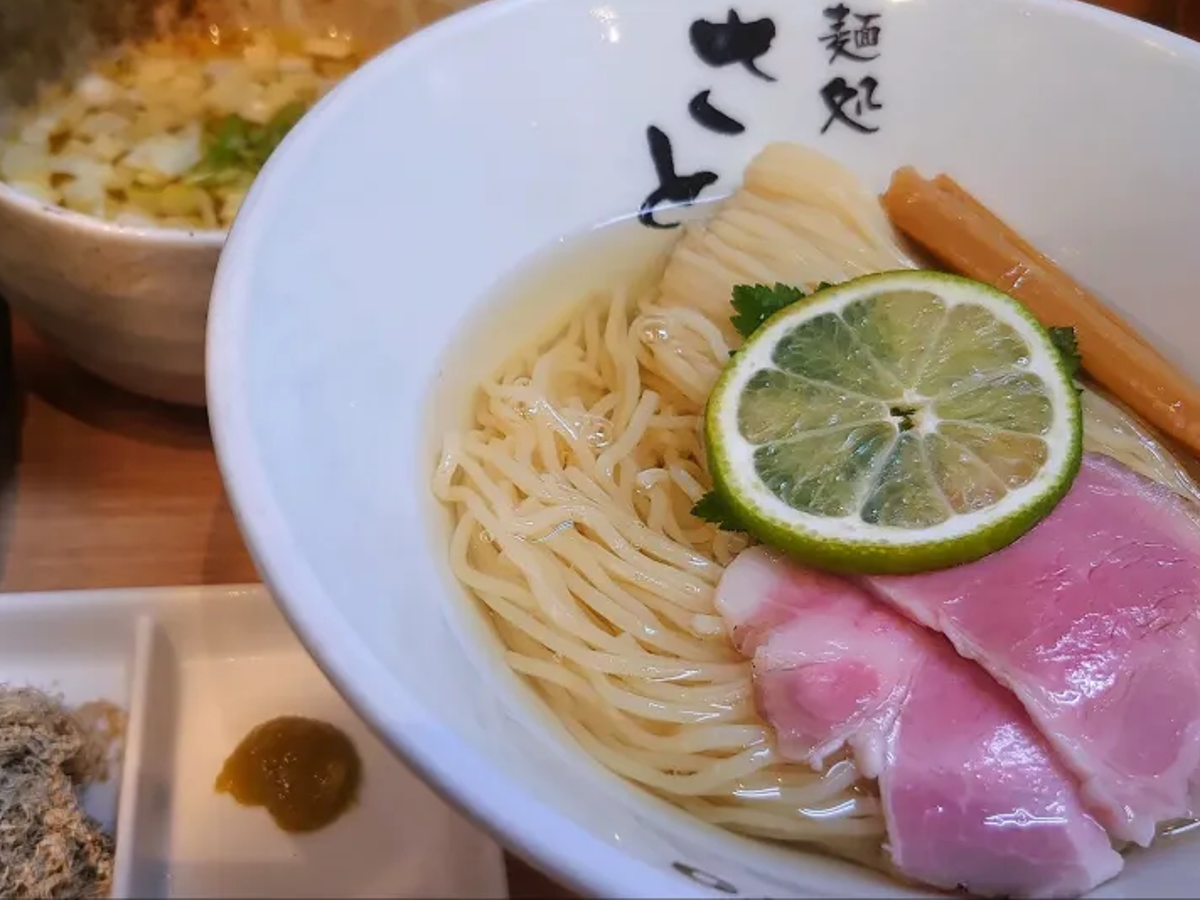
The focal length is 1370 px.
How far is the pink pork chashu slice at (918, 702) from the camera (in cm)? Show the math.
Opposite edges: (743, 552), (1081, 895)
True span ≈ 6.1 cm
Span in the image = sqrt((1081 - 743)^2 + (895 - 552)^2) = 482 px
Distance from the camera = focal length * true span / span in the image = 1370 * 6.1 / 482 = 17.3 cm
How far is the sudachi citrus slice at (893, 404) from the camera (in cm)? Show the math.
Opposite edges: (703, 423), (1083, 423)
True span ≈ 5.3 cm
Span in the image = 1083 - 703 = 380 px
Distance from the camera = focal length * true span / span in the image = 1370 * 5.3 / 380 = 19.1 cm
